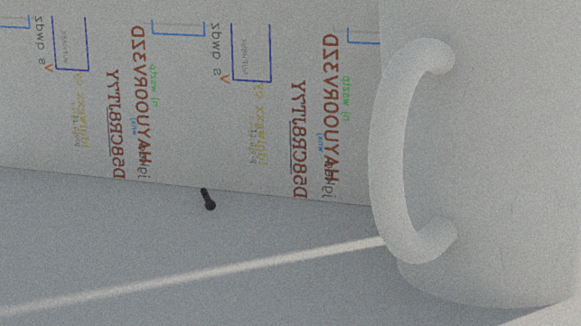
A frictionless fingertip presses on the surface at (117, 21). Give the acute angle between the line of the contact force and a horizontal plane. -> About 0 degrees.
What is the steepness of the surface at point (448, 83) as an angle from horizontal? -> About 87 degrees.
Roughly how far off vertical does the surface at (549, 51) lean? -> About 3 degrees.
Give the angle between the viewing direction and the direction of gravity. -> About 73 degrees.
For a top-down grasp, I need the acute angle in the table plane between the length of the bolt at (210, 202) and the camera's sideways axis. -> About 76 degrees.
